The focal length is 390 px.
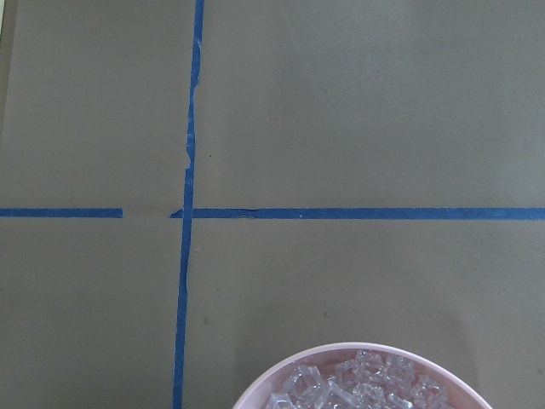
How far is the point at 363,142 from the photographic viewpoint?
0.36 meters

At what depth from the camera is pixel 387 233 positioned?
351mm

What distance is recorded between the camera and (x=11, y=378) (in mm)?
412

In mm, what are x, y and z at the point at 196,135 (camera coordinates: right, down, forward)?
(-79, -69, 401)

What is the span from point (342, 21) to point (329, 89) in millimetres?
70

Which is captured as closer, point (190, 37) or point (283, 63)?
point (283, 63)

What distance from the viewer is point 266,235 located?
373mm

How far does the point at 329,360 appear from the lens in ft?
1.00

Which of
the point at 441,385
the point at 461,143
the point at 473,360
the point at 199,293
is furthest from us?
the point at 199,293

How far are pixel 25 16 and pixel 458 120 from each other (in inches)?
19.60

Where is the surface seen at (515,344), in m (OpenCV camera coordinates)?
(0.197, 0.115, 0.320)

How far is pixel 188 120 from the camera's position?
0.41m

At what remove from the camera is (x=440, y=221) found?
0.34m

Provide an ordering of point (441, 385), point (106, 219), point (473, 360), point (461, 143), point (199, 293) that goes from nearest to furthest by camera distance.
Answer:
point (441, 385) → point (473, 360) → point (461, 143) → point (199, 293) → point (106, 219)

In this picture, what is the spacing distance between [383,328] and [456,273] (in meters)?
0.08

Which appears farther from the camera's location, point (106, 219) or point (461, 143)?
point (106, 219)

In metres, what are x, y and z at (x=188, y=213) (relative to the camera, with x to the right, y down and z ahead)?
(-0.085, 0.010, 0.393)

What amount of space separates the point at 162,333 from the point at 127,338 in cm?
3.8

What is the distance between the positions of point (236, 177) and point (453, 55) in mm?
229

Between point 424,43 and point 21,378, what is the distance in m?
0.52

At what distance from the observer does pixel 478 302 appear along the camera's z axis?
0.33 m

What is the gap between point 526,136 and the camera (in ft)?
1.10

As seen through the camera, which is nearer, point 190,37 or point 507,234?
point 507,234
